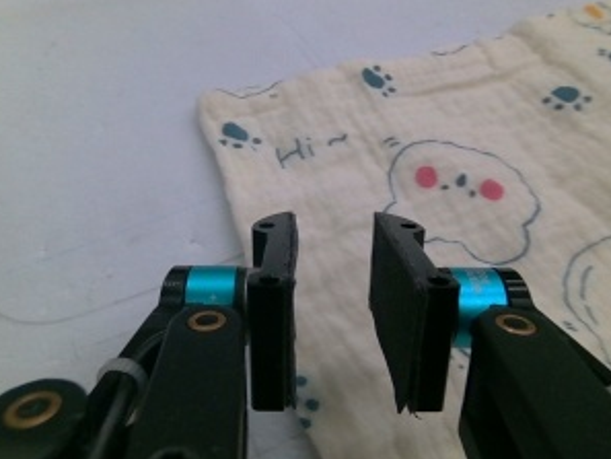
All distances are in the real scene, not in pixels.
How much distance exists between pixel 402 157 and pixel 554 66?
0.100 meters

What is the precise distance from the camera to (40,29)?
0.206 metres

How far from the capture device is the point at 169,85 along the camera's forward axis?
18.9 centimetres

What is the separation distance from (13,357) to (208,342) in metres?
0.092

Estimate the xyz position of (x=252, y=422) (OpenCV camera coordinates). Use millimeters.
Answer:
(-14, 51, 118)

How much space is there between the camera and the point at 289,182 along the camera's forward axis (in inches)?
6.43

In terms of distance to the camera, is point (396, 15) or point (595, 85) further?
point (396, 15)

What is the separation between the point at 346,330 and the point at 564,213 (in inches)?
3.70

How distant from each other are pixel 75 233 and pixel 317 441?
10.1 centimetres

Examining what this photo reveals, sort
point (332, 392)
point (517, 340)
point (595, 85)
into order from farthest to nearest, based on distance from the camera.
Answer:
1. point (595, 85)
2. point (332, 392)
3. point (517, 340)

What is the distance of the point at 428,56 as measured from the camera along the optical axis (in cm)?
21.0

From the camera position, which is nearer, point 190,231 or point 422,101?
point 190,231

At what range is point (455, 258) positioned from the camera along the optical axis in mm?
149

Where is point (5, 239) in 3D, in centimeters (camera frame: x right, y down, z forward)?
(-9.9, 0.3, 14.3)

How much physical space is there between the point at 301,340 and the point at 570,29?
215 mm

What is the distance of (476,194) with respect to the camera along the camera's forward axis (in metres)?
0.166

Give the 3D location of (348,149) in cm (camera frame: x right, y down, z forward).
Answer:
(1.7, -3.1, 17.4)

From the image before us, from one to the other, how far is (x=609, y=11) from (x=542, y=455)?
0.898 ft

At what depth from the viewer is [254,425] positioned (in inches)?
4.62

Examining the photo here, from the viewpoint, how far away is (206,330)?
67mm

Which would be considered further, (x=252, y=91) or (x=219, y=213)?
(x=252, y=91)

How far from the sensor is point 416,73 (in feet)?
0.666

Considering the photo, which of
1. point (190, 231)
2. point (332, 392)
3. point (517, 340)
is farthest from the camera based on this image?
point (190, 231)
